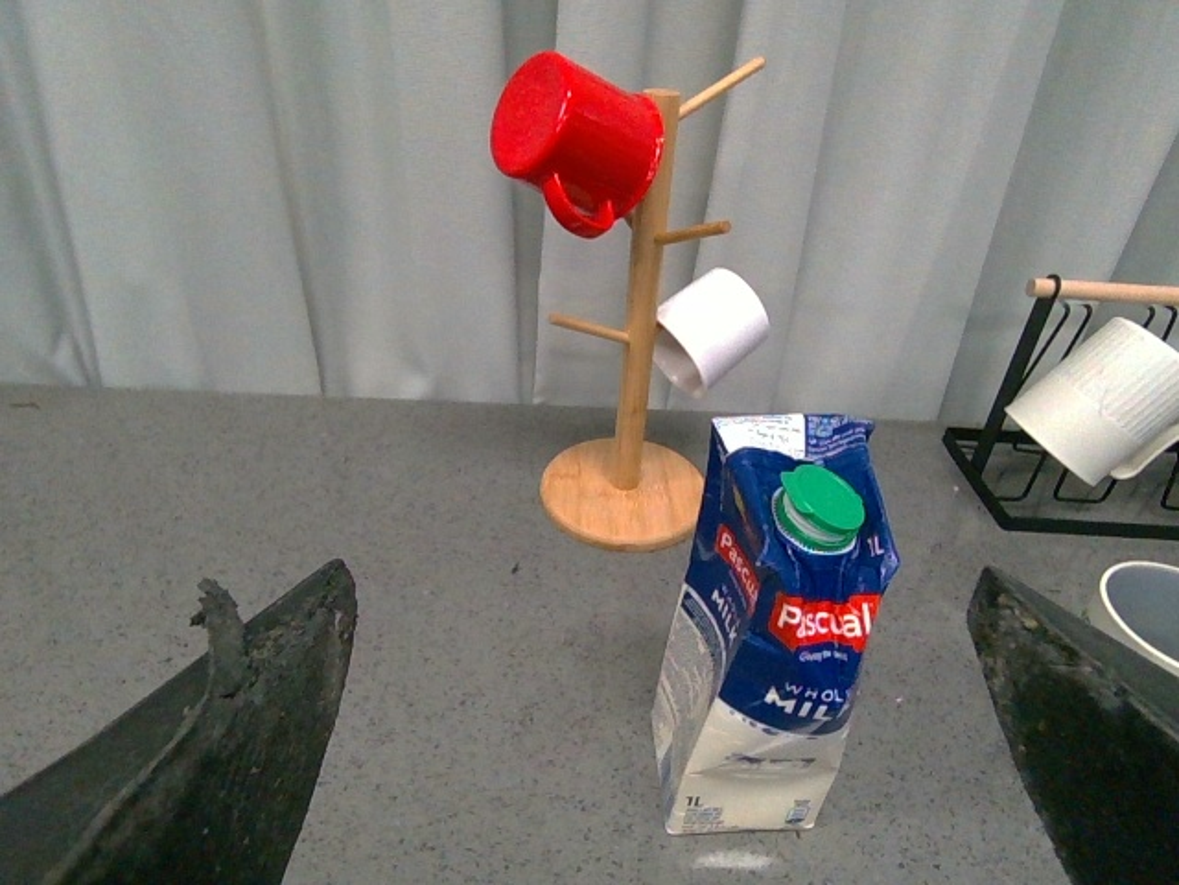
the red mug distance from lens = 37.2 cm
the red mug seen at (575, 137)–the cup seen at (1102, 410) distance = 40.8 cm
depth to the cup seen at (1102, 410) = 50.5 cm
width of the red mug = 9.3 cm
